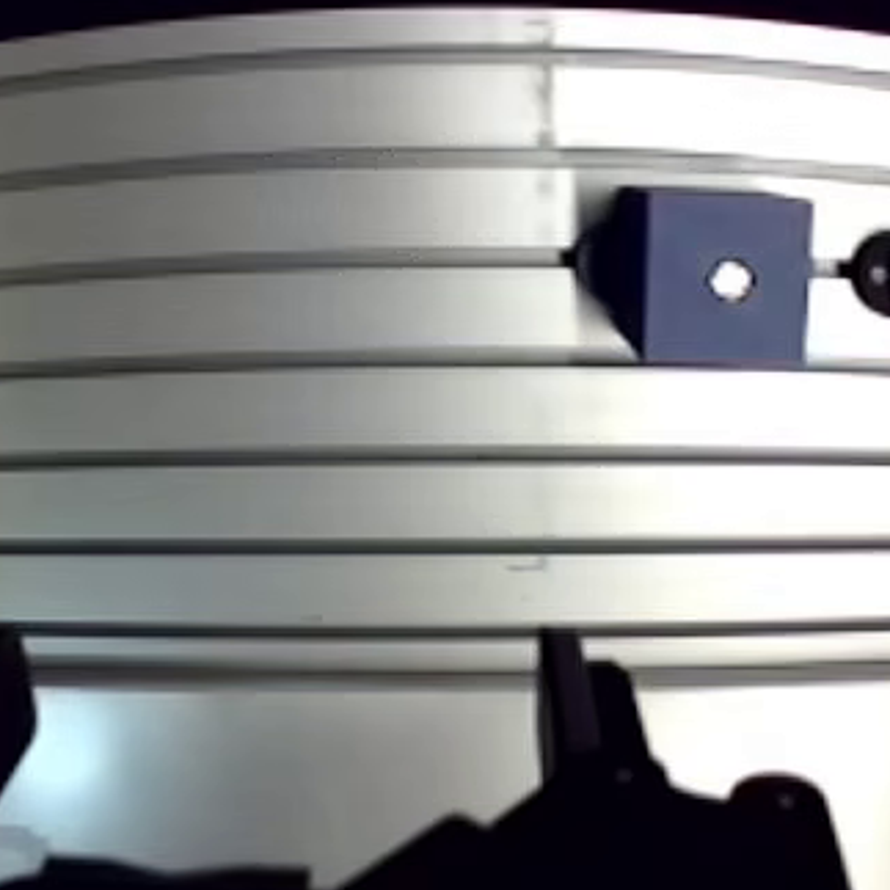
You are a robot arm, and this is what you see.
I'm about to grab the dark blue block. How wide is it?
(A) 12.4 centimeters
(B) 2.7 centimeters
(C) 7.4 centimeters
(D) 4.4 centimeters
C
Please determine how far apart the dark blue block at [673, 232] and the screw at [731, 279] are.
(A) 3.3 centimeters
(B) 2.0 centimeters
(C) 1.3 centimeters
A
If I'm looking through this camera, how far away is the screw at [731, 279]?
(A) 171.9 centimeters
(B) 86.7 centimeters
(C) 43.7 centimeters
C
